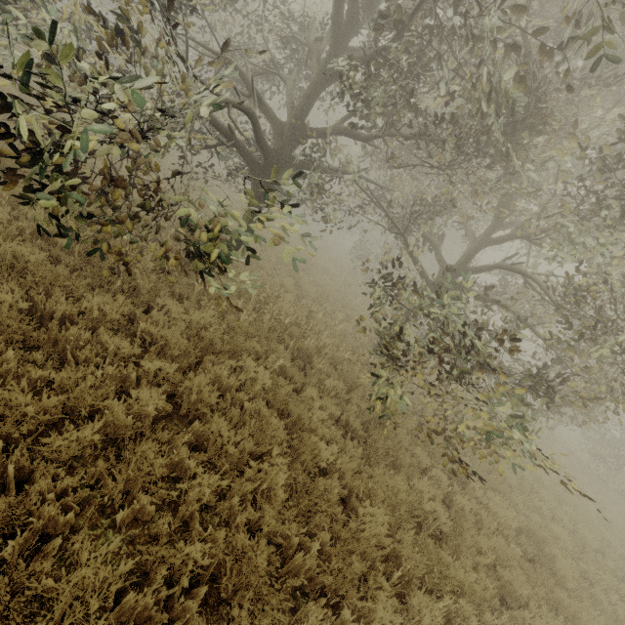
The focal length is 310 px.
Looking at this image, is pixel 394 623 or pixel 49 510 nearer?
pixel 49 510

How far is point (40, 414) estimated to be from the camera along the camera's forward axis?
2996 millimetres

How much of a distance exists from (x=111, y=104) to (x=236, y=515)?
13.2ft

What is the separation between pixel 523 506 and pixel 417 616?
702 centimetres

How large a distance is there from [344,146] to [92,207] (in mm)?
6108

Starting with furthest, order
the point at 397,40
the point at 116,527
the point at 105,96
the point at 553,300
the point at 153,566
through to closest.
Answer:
1. the point at 553,300
2. the point at 397,40
3. the point at 116,527
4. the point at 153,566
5. the point at 105,96

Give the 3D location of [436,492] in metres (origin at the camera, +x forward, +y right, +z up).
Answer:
(6.12, 2.42, -3.53)

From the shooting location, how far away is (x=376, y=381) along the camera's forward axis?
5059 millimetres

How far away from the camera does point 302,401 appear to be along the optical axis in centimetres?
619

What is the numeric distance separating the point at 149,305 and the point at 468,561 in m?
6.91

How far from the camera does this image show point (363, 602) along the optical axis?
3.40 metres

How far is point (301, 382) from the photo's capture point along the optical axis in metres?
6.46

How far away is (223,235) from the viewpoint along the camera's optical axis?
3.35m

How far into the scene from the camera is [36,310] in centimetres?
423

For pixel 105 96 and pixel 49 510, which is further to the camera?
pixel 49 510

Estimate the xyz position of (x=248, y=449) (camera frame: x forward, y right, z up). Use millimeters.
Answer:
(4246, -869, -1864)

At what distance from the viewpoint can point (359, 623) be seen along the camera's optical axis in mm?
3424

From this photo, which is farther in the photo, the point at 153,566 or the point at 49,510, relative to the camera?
the point at 153,566

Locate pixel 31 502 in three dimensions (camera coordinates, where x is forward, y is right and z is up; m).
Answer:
(2.53, -2.27, -1.54)

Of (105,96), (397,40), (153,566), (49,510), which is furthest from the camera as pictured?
(397,40)

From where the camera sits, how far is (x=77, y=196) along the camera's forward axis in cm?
288

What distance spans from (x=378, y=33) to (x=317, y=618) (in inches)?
321

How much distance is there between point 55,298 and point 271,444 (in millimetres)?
3681
